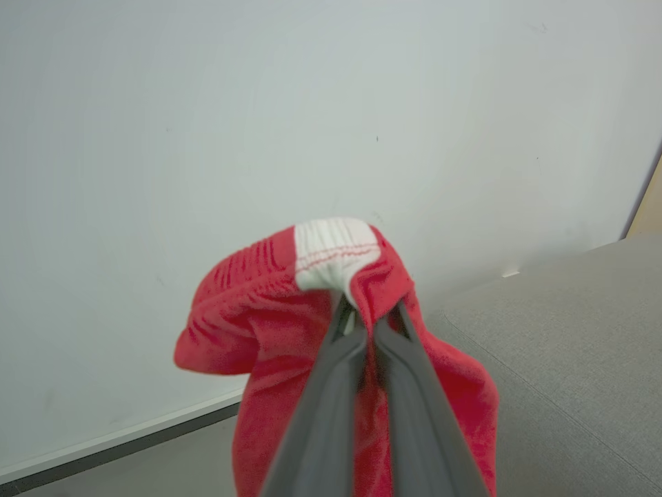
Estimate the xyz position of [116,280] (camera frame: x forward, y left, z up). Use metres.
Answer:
(0.560, 0.342, -0.052)

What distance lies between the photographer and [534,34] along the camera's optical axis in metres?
0.75

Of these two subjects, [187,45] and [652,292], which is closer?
[187,45]

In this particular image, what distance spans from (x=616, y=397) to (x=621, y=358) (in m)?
0.08

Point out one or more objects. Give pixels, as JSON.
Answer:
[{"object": "band", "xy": [334, 251]}]

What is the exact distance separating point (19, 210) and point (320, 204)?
0.44 metres

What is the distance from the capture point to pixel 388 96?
0.65m

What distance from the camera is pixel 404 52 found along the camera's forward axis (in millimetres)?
631

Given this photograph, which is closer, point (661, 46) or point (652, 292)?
point (652, 292)

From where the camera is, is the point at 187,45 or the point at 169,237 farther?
the point at 169,237

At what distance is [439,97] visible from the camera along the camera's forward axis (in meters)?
0.70

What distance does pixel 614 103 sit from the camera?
1.00m

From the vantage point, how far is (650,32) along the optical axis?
94.4 centimetres

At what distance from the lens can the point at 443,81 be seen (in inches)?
27.28

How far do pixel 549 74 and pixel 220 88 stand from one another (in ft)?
2.67

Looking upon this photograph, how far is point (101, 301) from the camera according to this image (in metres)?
0.56

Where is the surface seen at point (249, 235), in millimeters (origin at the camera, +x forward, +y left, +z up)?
(631, 146, 24)

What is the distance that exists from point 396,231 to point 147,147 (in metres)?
0.52
